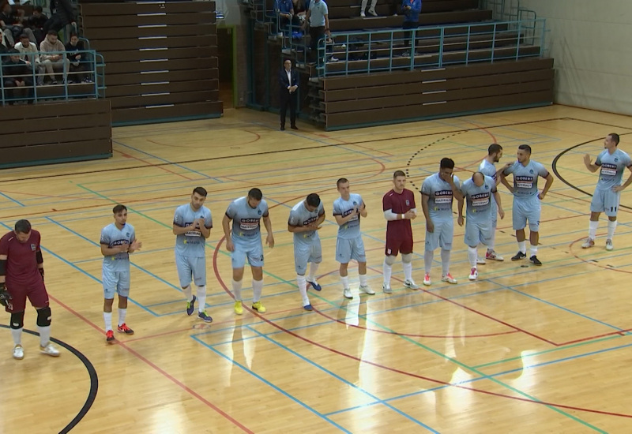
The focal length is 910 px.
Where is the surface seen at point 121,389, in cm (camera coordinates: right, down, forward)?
(-233, 207, 1093)

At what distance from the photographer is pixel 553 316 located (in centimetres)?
1316

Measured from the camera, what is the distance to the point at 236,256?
13.0m

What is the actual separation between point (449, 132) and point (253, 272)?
14931mm

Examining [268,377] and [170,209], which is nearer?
[268,377]

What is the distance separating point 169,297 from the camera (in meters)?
13.9

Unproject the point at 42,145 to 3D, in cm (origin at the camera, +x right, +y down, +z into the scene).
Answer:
(-689, -180, 2300)

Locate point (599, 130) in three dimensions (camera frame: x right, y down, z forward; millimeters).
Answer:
(8428, -2574, 27188)

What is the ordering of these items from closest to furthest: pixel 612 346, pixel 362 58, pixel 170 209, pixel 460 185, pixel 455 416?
pixel 455 416, pixel 612 346, pixel 460 185, pixel 170 209, pixel 362 58

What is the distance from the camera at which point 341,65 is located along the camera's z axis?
27.4 metres

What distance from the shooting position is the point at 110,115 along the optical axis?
23.6 m

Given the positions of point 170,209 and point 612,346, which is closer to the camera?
point 612,346

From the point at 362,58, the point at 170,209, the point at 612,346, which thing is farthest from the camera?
the point at 362,58

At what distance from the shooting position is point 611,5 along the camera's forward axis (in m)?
29.5

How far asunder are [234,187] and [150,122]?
920cm

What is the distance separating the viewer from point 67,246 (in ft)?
53.9

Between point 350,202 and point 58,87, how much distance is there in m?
12.6

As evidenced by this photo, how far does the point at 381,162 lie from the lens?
23.0 meters

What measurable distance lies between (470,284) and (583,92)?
18651mm

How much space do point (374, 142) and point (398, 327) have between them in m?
13.4

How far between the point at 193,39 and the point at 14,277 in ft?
62.0

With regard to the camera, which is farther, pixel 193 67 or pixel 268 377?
pixel 193 67

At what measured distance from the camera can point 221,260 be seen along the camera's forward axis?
51.2 feet
